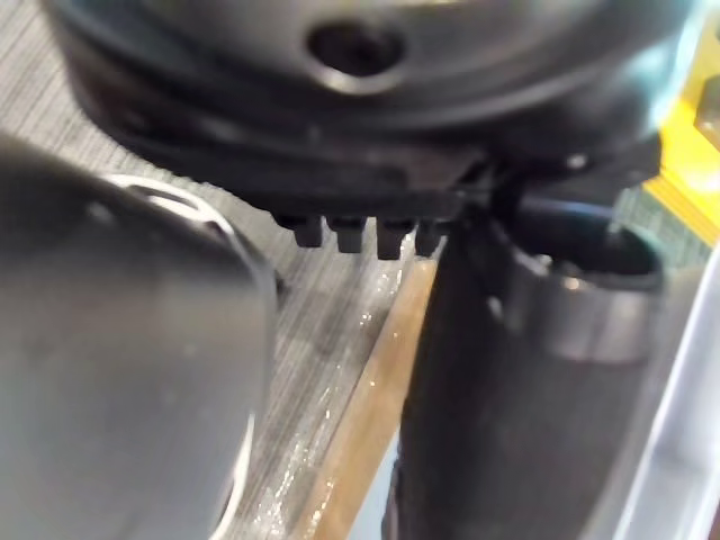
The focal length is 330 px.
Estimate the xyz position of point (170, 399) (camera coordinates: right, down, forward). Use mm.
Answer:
(-63, 34, 103)

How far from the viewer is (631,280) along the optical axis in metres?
0.045

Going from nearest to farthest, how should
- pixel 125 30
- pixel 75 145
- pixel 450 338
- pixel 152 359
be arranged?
pixel 125 30
pixel 450 338
pixel 152 359
pixel 75 145

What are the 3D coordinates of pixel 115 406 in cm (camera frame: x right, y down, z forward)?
(-6.9, 3.1, 8.8)

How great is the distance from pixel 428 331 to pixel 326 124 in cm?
4.2

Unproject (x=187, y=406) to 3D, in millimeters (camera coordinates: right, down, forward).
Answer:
(-61, 38, 109)

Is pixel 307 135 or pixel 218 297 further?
pixel 218 297

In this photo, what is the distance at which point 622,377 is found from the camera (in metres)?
0.048

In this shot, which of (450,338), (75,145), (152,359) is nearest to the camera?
(450,338)

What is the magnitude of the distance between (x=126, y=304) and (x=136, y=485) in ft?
0.178

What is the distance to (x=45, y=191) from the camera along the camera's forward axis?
78mm

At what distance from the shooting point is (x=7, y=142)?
7.9 cm

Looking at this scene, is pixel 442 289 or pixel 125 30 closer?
pixel 125 30

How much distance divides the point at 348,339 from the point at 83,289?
0.581 metres

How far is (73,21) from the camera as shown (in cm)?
3.9

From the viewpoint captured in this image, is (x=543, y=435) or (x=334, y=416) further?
(x=334, y=416)

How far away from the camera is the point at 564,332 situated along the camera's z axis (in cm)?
4.7

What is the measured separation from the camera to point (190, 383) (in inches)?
4.31

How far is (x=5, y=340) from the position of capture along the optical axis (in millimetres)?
68

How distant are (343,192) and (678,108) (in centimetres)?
82.9

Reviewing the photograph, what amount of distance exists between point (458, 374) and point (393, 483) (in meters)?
0.048

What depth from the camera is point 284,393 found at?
61.8 cm
